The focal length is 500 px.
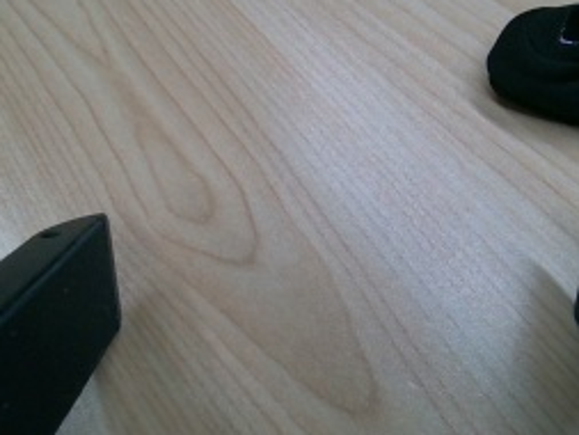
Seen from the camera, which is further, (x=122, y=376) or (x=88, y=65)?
(x=88, y=65)

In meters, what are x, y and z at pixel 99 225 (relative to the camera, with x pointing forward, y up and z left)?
(0.076, -0.001, 0.029)

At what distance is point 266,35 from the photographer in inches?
5.11

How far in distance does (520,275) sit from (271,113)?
66 mm

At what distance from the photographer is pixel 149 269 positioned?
0.337 ft

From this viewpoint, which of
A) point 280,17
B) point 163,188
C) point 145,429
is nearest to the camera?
point 145,429

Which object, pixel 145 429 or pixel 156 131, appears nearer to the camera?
pixel 145 429

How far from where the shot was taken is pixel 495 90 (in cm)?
11.6

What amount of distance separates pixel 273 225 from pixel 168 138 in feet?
0.110

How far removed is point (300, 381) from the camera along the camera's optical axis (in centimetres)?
9.3

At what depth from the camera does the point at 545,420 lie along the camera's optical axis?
89mm

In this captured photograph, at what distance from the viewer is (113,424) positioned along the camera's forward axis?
9.0 centimetres

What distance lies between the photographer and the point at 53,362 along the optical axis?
6.2cm

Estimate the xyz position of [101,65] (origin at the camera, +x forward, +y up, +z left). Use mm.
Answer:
(126, 39, 48)

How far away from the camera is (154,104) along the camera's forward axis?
0.396 ft

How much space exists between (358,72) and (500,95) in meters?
0.035

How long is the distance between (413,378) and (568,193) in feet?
0.179

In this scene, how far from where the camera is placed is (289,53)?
4.99 inches

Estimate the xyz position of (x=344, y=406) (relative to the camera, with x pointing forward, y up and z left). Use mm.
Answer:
(91, -34, -10)

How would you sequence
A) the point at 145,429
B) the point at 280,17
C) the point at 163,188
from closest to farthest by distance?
the point at 145,429 → the point at 163,188 → the point at 280,17

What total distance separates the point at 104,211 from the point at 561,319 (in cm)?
9.6

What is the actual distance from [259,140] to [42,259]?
61 millimetres

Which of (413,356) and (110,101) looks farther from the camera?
(110,101)
